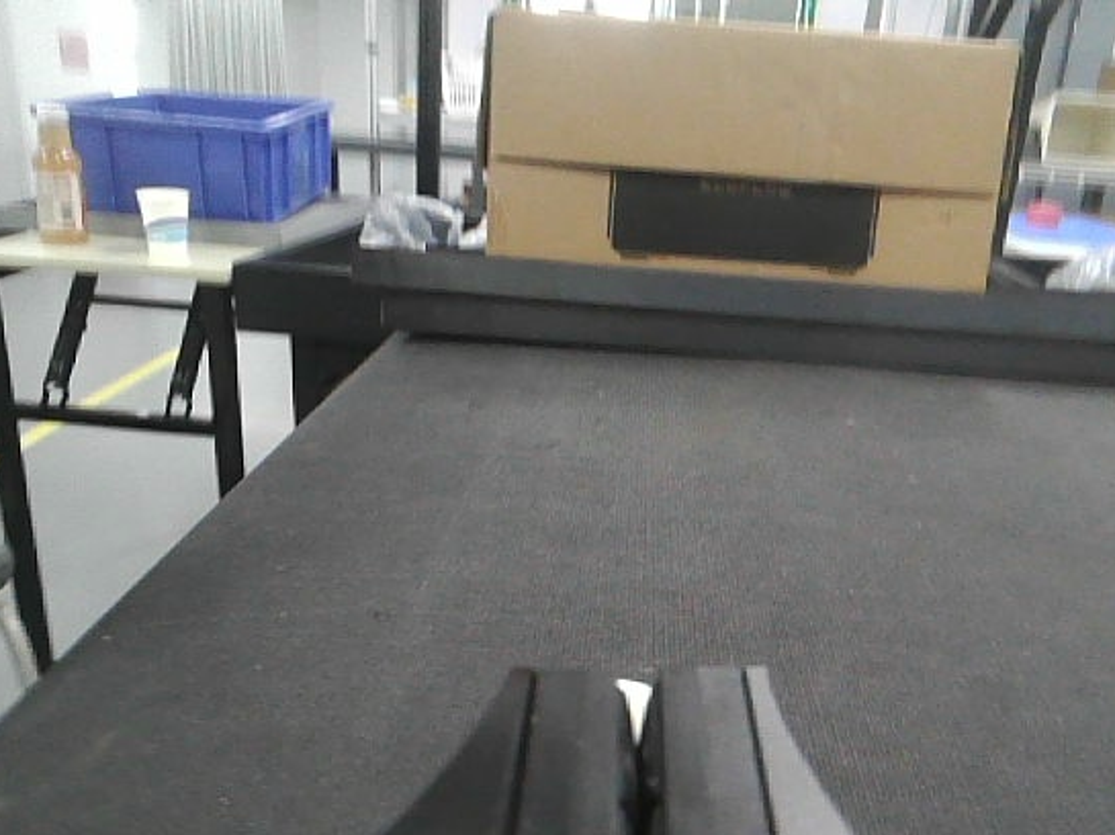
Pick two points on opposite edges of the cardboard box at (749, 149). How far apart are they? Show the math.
True span ≈ 48.6 cm
Endpoints: (482, 130), (1008, 169)
Span in pixels = √((1008 − 482)² + (169 − 130)²) = 527 px
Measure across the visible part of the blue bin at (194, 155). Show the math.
True span ≈ 40.2 cm
Endpoints: (76, 149), (331, 163)
Span in pixels = √((331 − 76)² + (163 − 149)²) = 255 px
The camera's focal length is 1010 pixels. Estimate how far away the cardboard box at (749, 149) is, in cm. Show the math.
Distance = focal length × true span / span in pixels = 1010 × 48.6 / 527 = 93.1 cm
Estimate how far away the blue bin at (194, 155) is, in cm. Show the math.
Distance = focal length × true span / span in pixels = 1010 × 40.2 / 255 = 159.2 cm
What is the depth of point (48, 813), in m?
0.35
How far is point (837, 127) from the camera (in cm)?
91.8
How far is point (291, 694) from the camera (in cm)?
38.9
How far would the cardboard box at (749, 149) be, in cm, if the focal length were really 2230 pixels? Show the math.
Distance = focal length × true span / span in pixels = 2230 × 48.6 / 527 = 205.7 cm
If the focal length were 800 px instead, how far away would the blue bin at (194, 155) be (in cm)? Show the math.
Distance = focal length × true span / span in pixels = 800 × 40.2 / 255 = 126.1 cm
